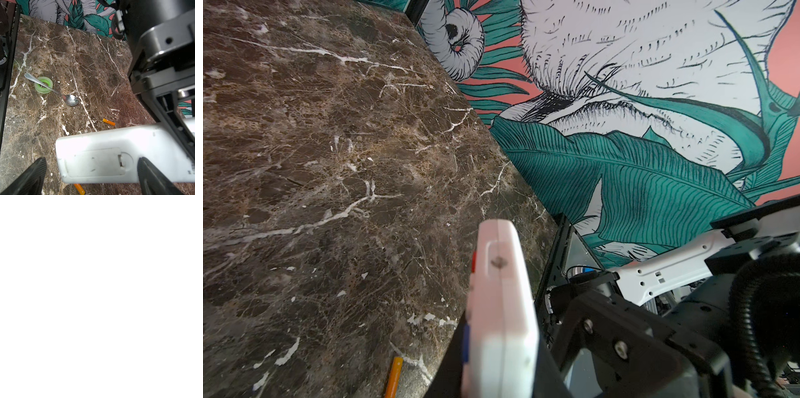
Input: Along the approach axis only, how far from the fingertips to the spoon at <70, 99>?
a: 232mm
b: 392mm
c: 663mm
d: 1120mm
Output: a: 232mm
Input: Does the spoon at <70, 99> appear on the left or right relative to the tool tip?
a: left
b: right
Output: a: left
Input: What's the approach-axis offset to the tape roll at <43, 89> from the fingertips?
a: 842mm
b: 238mm
c: 1585mm
d: 447mm
Output: b: 238mm
